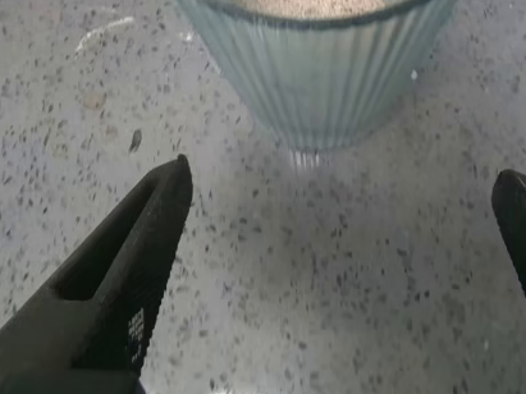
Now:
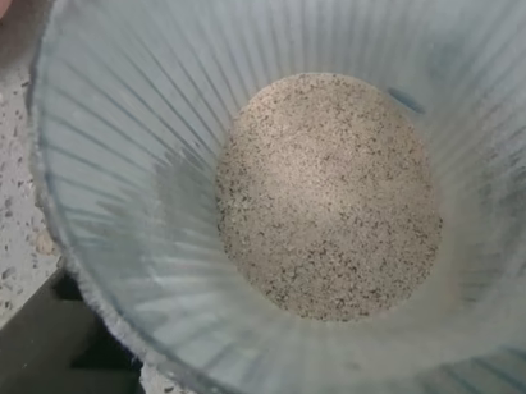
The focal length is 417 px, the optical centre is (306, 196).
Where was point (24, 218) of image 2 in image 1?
[73, 82]
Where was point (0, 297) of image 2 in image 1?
[57, 142]
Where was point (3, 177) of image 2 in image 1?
[53, 52]
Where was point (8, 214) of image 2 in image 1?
[59, 79]
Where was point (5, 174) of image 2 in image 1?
[55, 50]
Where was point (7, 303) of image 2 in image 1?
[63, 146]
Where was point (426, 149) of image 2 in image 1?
hidden
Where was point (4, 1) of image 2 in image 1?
out of view
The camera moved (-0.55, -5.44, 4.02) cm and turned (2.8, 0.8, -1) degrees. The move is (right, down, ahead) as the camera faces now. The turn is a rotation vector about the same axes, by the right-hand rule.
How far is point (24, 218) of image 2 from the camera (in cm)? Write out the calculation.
Match in image 1: (73, 82)
Lens distortion: small
With the camera's turn undone = (73, 82) rotated by (-2.8, -0.8, 1) degrees = (70, 99)
Parallax in y = 99 - 218 = -119 px
Pixels from centre = 99 - 196 = -97 px
Depth = (focal length × move down - pixels from centre × move ahead) / parallax = (417 × (-5.44) - (-97) × 4.02) / (-119) = (-2268.48 - (-389.94)) / (-119) = -1878.54 / (-119) = 15.8 cm
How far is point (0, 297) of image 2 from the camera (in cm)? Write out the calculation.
Match in image 1: (57, 142)
Lens distortion: small
With the camera's turn undone = (57, 142) rotated by (-2.8, -0.8, 1) degrees = (51, 158)
Parallax in y = 158 - 297 = -139 px
Pixels from centre = 158 - 196 = -38 px
Depth = (focal length × move down - pixels from centre × move ahead) / parallax = (417 × (-5.44) - (-38) × 4.02) / (-139) = (-2268.48 - (-152.76)) / (-139) = -2115.72 / (-139) = 15.2 cm
